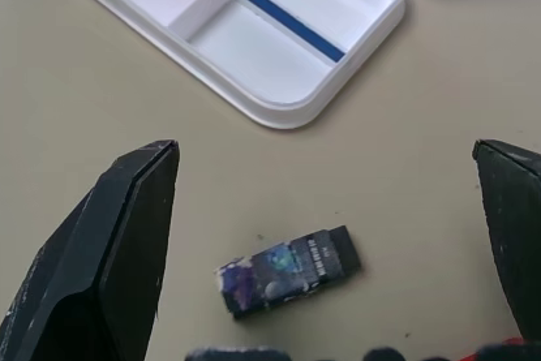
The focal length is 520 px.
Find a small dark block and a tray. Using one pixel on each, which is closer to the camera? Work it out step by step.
Small dark block: pixel (287, 271), depth ~ 16.0 cm
Tray: pixel (266, 38), depth ~ 20.0 cm
Compare the depths: 16.0 < 20.0
Answer: small dark block
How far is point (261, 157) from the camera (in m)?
0.19
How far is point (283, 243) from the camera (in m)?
0.17
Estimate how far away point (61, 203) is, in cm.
17.9
